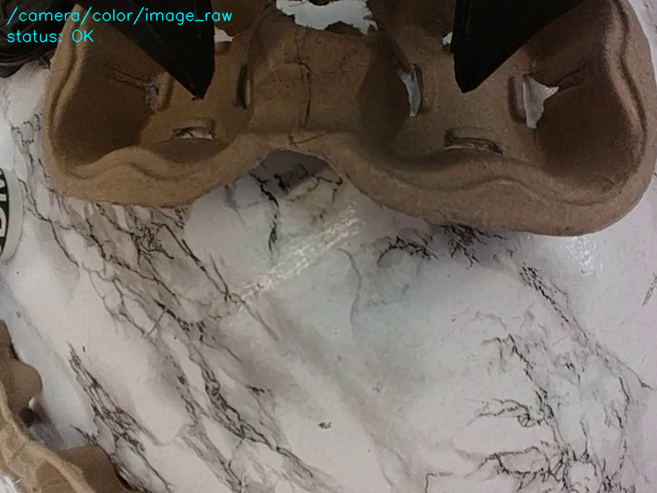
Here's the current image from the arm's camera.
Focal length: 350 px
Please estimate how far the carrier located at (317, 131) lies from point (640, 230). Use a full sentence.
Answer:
In the real scene, the carrier located at (317, 131) and point (640, 230) are separated by 0.138m, point to point.
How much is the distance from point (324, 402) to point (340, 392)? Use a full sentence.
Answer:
Going straight from point (324, 402) to point (340, 392) covers 0.008m.
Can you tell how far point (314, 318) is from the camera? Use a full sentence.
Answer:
Point (314, 318) has a depth from the camera of 0.132m.
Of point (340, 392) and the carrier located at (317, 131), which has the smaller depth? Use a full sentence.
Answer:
Looking at point (340, 392) and the carrier located at (317, 131), the camera sits closer to the carrier located at (317, 131).
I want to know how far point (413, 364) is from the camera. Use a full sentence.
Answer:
The camera sees point (413, 364) at a depth of 0.128m.
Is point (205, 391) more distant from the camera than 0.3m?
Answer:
no
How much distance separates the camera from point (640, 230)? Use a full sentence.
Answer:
From the lens, point (640, 230) is about 0.112m away.
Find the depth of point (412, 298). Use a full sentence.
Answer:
In this image, the depth of point (412, 298) is roughly 0.127m.
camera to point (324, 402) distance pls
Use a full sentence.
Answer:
As far as I can tell, point (324, 402) is 0.133m from the camera.
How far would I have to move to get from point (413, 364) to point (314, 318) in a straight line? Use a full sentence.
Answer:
The distance of point (413, 364) from point (314, 318) is about 0.041m.
